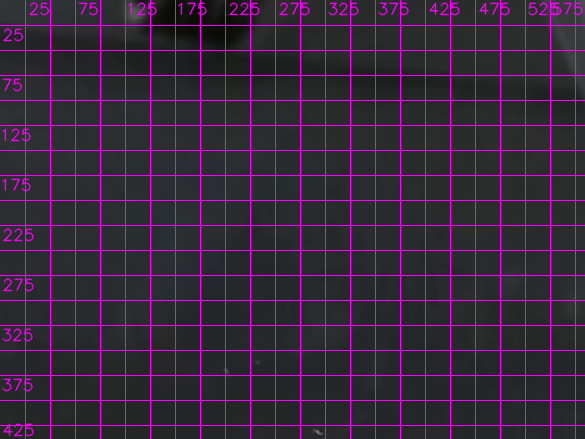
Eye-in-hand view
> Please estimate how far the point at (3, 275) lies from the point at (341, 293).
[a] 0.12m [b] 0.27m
[a] 0.12m
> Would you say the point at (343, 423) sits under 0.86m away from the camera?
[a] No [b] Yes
[b] Yes
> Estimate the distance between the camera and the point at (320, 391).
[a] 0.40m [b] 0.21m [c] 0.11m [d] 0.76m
[a] 0.40m
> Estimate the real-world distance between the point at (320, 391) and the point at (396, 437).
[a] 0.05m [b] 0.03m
[b] 0.03m
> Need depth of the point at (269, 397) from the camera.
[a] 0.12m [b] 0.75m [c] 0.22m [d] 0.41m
[d] 0.41m
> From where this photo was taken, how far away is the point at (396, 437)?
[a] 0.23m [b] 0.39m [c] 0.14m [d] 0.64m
[b] 0.39m
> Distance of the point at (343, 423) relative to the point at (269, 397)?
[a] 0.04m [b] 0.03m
[b] 0.03m
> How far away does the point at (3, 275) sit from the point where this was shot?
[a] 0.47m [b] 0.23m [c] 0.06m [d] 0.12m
[a] 0.47m
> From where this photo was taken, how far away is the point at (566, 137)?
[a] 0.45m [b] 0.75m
[a] 0.45m
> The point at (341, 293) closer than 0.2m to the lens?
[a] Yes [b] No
[b] No
